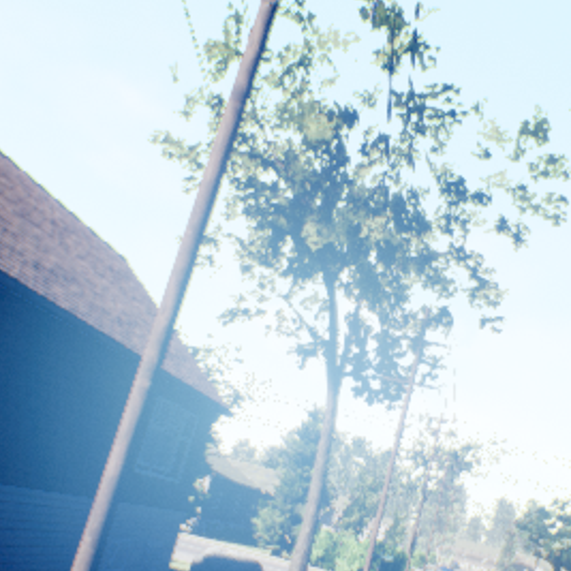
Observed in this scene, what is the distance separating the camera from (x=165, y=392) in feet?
61.5

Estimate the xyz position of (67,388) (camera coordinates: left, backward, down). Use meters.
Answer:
(4.41, -14.74, 2.25)

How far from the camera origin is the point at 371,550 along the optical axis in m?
23.5

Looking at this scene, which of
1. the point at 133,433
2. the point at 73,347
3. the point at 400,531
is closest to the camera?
the point at 133,433

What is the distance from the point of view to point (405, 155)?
25495 millimetres

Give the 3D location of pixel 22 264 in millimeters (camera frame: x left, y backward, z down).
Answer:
(4747, -13580, -262)

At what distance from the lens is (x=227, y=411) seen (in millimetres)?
21853

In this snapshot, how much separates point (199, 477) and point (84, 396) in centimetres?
3699

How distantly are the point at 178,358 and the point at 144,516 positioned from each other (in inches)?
185

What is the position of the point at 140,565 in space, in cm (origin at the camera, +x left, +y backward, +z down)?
(394, -1876, 785)

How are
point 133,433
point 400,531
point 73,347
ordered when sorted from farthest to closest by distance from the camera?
point 400,531 > point 73,347 > point 133,433

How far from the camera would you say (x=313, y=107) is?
26252mm

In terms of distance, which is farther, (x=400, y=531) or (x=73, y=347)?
(x=400, y=531)

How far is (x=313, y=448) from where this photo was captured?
155ft

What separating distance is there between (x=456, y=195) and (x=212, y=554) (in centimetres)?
1720

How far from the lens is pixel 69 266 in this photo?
16.9 m

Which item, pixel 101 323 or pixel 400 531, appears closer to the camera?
pixel 101 323

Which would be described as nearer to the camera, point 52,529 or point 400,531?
point 52,529

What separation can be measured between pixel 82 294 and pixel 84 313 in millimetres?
1187

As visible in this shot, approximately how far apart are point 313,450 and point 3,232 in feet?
120

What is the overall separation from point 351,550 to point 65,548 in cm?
3189

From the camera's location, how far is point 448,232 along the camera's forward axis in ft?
93.4

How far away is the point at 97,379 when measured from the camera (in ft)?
51.5
